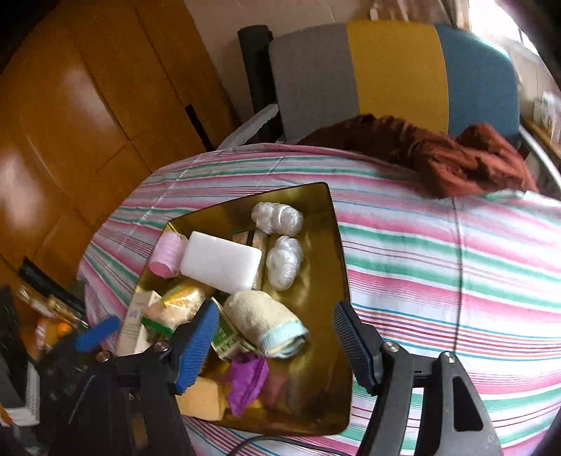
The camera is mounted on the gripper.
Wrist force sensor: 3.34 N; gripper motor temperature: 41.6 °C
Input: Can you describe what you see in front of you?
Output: A brown tray of assorted small items, including a white block, a rolled cloth and a pink roll, sits on a striped bedcover, with a brown blanket and a multicoloured headboard behind it and dark gripper fingers in the foreground.
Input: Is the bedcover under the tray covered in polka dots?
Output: No, it has stripes.
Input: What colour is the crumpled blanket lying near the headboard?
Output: The crumpled blanket is brown.
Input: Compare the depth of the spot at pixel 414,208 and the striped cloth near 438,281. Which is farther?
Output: spot at pixel 414,208
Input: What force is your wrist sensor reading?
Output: My wrist force sensor reads 3.34 N.
